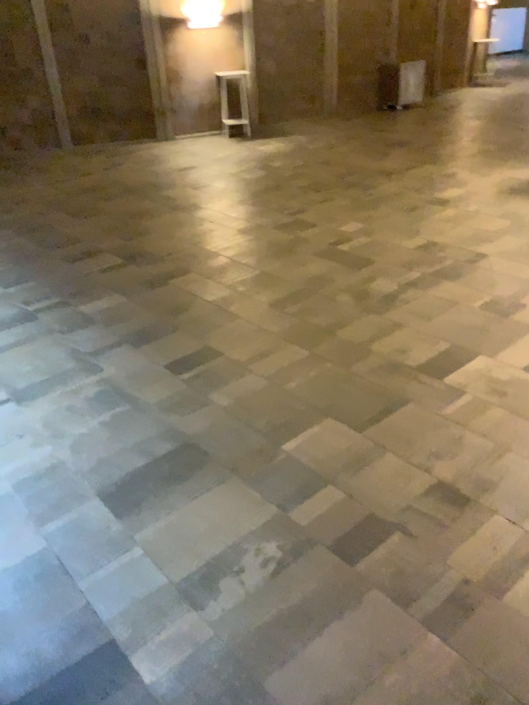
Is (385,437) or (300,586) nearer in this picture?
(300,586)

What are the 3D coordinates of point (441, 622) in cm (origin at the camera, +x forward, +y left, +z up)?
(219, -67, -105)

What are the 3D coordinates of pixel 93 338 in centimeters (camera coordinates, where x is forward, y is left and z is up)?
(440, 128, 5)

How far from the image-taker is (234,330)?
4395 millimetres

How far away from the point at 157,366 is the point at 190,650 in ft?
6.99

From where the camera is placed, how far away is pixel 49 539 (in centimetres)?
267

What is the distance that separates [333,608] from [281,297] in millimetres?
2953

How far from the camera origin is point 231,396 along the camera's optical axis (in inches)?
143

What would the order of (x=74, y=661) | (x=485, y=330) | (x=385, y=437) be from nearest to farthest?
(x=74, y=661)
(x=385, y=437)
(x=485, y=330)

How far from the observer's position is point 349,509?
108 inches

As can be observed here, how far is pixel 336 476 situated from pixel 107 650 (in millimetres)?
1311

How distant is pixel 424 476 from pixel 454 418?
538 millimetres

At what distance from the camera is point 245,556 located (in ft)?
8.30

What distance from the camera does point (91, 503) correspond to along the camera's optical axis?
2.86 m

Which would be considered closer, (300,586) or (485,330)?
(300,586)

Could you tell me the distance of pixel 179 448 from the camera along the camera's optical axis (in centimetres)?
320

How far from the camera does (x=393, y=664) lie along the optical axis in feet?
6.76

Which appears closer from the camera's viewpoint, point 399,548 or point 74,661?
point 74,661

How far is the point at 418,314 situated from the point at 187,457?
2240 millimetres

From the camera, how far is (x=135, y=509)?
111 inches

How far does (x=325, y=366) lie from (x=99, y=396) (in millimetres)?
1478

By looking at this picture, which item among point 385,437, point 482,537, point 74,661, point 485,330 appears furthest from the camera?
point 485,330

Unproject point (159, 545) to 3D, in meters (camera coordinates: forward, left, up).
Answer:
(2.61, 0.46, -0.90)
